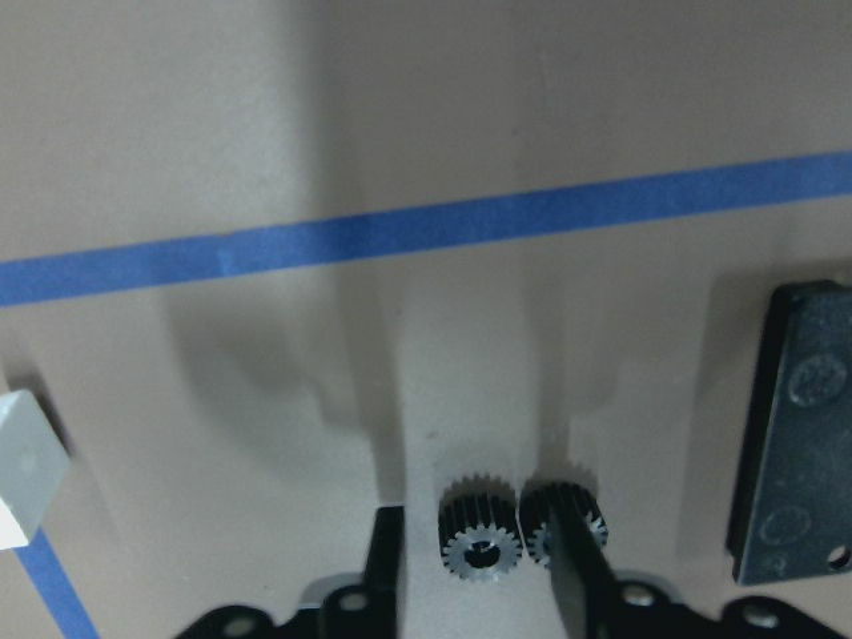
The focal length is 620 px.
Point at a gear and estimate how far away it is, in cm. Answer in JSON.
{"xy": [481, 538], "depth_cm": 15.7}
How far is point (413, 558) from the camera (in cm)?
17.4
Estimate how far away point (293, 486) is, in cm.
16.0
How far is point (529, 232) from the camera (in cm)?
13.4
